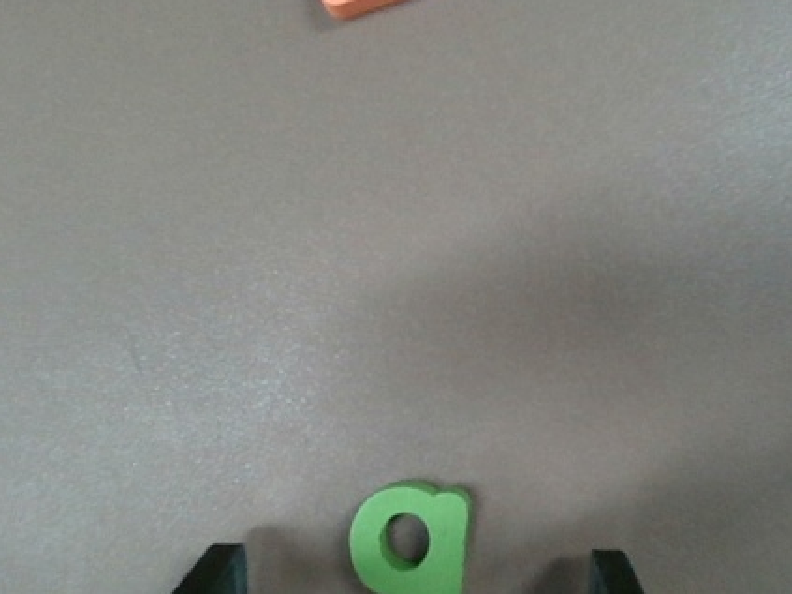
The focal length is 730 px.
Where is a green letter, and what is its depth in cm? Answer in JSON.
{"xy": [429, 583], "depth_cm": 15.2}
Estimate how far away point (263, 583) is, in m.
0.160
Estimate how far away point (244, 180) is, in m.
0.164
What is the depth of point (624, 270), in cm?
16.0
